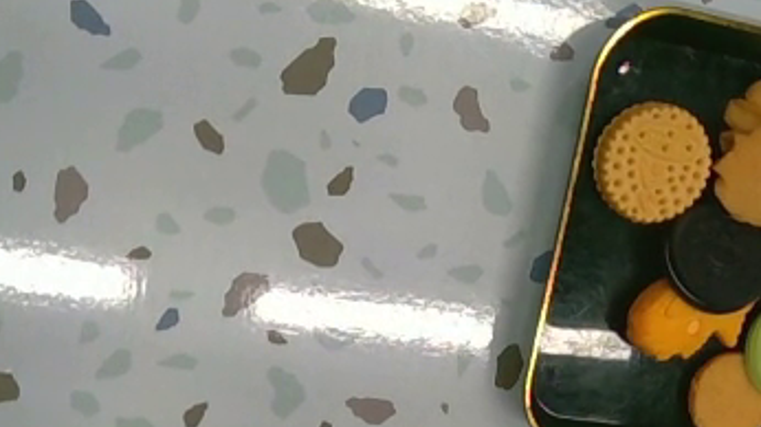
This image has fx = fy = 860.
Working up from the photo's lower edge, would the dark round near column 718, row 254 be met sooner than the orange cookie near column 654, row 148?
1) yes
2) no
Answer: 1) yes
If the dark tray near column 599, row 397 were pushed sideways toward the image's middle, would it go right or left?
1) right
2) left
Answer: 2) left
